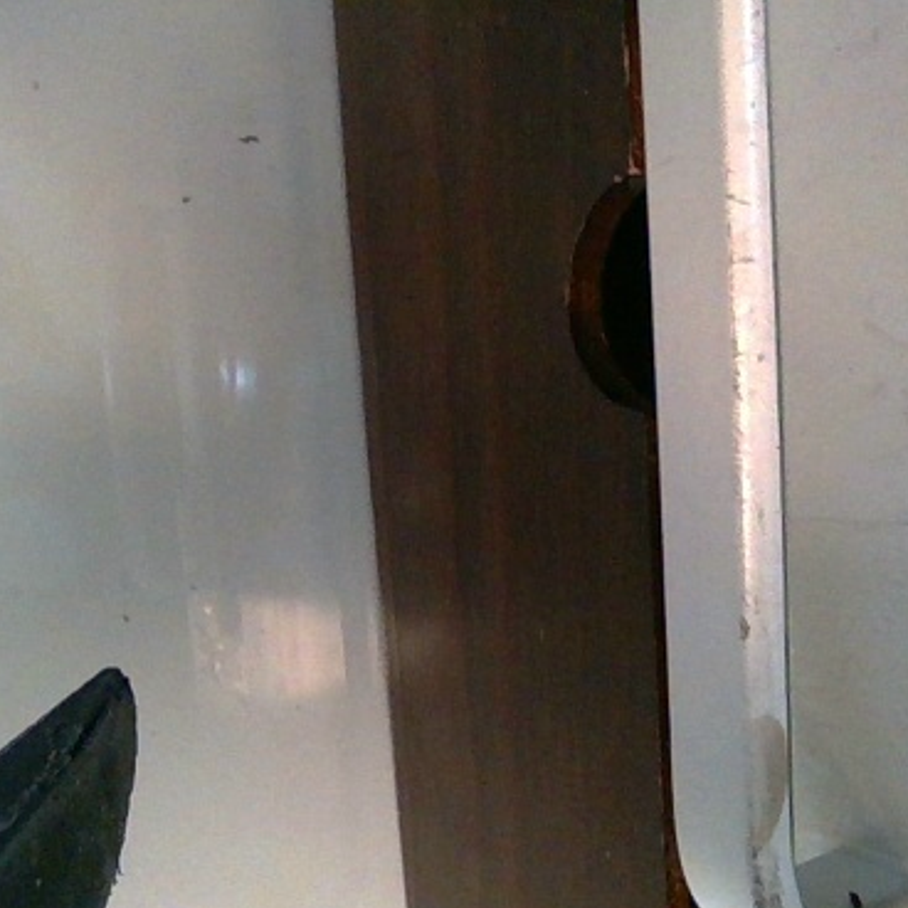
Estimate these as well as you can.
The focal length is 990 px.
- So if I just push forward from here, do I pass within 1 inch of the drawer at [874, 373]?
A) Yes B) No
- B) No
